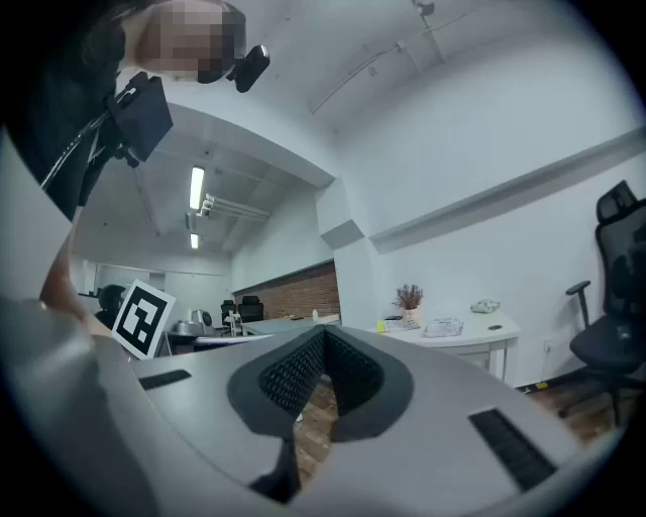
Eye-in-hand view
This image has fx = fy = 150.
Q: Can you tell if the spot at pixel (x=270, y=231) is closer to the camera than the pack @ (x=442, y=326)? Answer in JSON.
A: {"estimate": false}
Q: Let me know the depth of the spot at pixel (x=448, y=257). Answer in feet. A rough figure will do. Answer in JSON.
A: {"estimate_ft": 3}
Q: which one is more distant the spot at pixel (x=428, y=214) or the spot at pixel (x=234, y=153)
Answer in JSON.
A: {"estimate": "spot at pixel (x=234, y=153)"}
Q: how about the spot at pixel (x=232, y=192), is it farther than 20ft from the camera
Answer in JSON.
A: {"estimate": false}
